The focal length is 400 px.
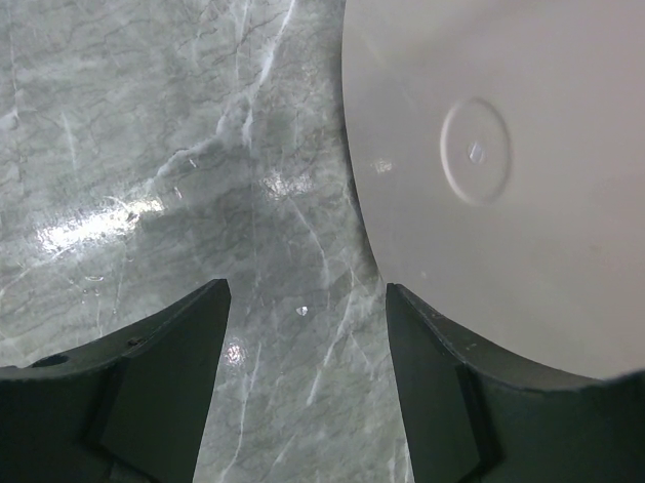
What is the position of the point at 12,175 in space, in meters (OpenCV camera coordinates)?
(-0.161, -0.034, 0.207)

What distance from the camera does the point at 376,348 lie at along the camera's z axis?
0.286 meters

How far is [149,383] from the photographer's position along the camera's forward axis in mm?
83

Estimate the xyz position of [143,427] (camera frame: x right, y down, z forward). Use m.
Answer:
(-0.036, 0.038, 0.080)

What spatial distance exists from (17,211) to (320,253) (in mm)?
170

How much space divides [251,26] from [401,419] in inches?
11.31

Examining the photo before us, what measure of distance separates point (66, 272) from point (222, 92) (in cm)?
13.4

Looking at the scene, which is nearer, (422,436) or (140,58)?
(422,436)

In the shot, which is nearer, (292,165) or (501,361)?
(501,361)

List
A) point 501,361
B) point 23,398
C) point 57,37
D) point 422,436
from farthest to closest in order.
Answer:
point 57,37 → point 422,436 → point 501,361 → point 23,398

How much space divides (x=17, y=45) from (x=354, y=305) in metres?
0.239

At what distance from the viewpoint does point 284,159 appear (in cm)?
25.1

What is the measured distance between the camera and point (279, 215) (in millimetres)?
254

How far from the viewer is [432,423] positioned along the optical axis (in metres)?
0.089

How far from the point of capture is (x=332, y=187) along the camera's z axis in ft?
0.863

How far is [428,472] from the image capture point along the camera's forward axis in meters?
0.093

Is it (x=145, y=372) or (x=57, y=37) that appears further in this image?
(x=57, y=37)

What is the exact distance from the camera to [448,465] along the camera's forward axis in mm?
79

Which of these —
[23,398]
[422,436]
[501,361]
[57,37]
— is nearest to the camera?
[23,398]

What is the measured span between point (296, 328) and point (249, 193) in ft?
0.306

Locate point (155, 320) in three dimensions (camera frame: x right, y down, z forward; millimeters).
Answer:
(-42, 20, 102)

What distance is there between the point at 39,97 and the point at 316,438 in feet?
0.871

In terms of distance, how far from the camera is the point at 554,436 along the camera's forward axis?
49mm
